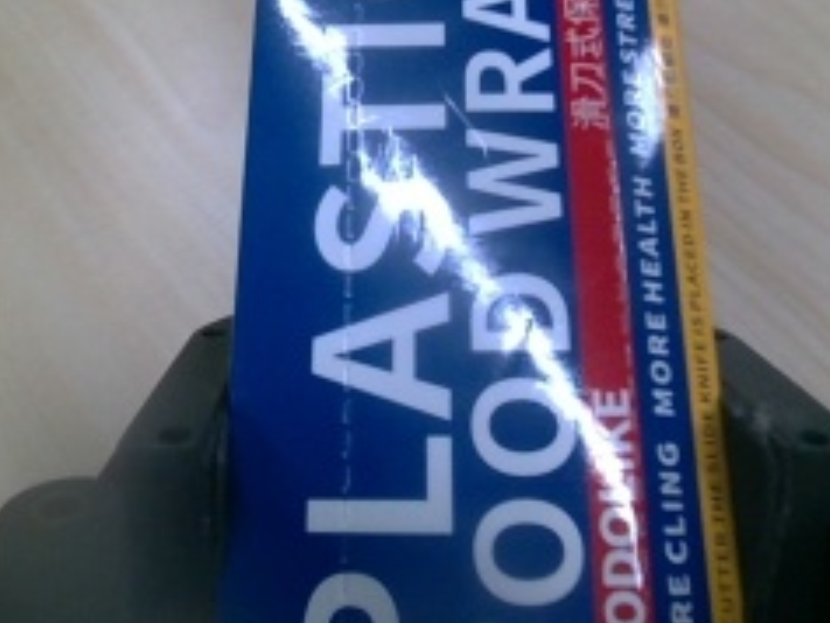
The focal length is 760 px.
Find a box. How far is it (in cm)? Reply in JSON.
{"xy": [478, 593], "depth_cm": 6.4}
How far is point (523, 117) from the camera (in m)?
0.07
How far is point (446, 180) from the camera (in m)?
0.07
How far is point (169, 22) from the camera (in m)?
0.22
